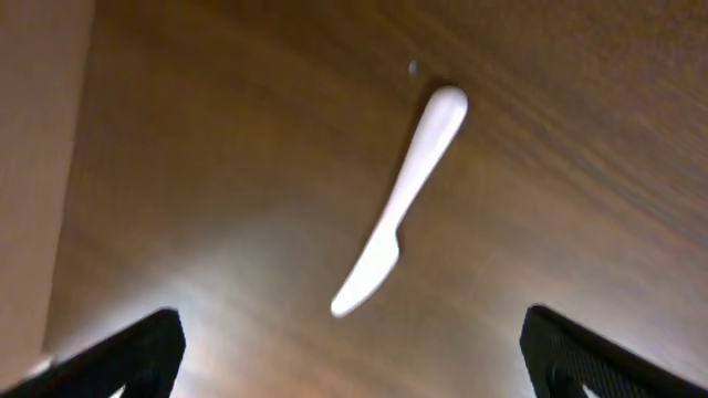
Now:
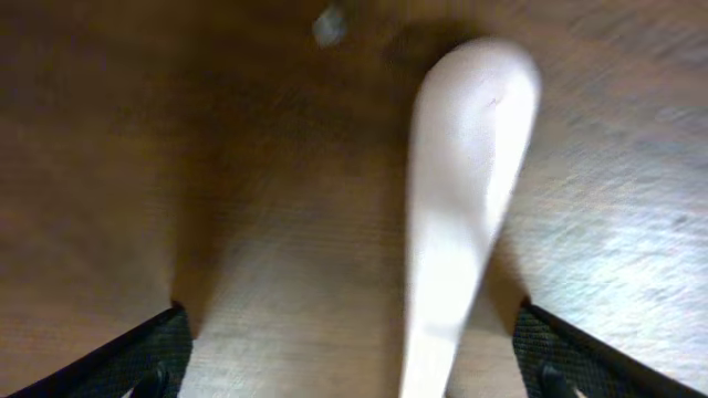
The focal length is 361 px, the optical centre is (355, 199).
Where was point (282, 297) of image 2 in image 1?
[357, 157]
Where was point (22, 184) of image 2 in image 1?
[294, 75]
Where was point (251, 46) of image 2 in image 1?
[393, 63]
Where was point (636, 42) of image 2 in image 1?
[511, 109]
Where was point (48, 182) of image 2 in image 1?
[302, 78]
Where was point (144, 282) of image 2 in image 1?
[310, 129]
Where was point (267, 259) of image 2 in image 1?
[360, 138]
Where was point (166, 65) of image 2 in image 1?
[364, 58]
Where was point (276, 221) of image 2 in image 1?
[371, 124]
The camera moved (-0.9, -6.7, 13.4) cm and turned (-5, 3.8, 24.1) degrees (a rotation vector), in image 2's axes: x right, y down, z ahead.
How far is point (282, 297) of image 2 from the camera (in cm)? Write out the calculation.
Match in image 1: (357, 157)
Lens distortion: small
Without the rotation = (357, 157) rotated by (5, -3.8, -24.1) degrees = (309, 133)
Parallax in y = 133 - 297 = -164 px
Pixels from centre = 133 - 199 = -66 px
Depth = (focal length * move down - pixels from centre * move ahead) / parallax = (361 * (-6.7) - (-66) * 13.4) / (-164) = (-2418.7 - (-884.4)) / (-164) = -1534.3 / (-164) = 9.4 cm
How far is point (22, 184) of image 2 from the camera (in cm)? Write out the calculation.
Match in image 1: (294, 75)
Lens distortion: small
Without the rotation = (294, 75) rotated by (5, -3.8, -24.1) degrees = (213, 80)
Parallax in x = 213 - 22 = 191 px
Pixels from centre = 213 - 355 = -142 px
Depth = (focal length * move right - pixels from centre * move ahead) / parallax = (361 * (-0.9) - (-142) * 13.4) / 191 = (-324.9 - (-1902.8)) / 191 = 1577.9 / 191 = 8.3 cm
